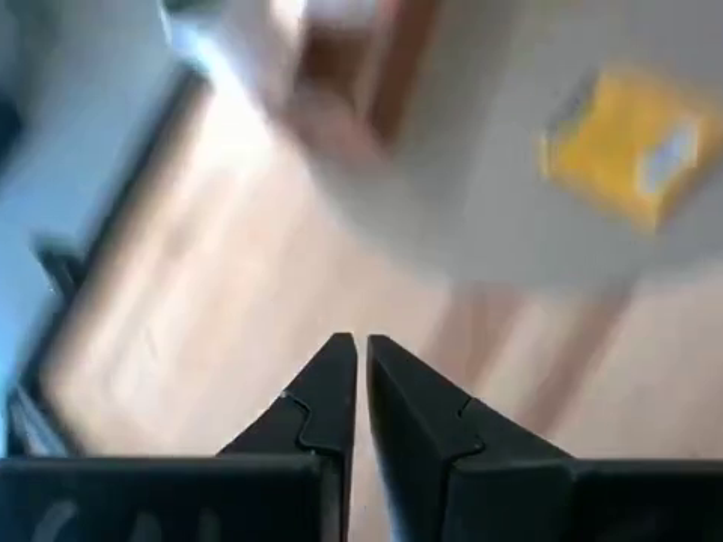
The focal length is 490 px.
Depth check: is the point at (395, 176) in front of the point at (107, 220) from the camera's point of view? yes
Please tell me the depth of the point at (470, 97) as seen from the camera. Roughly is fine. 34 centimeters
Looking at this photo, would you say the point at (305, 237) is nearer to the camera than the point at (54, 318)? yes
What depth does the camera see the point at (398, 137) at? Roughly is fine. 36 centimeters
From this vantage point, how far off is the point at (549, 225)? Roughly is fine. 30 centimeters
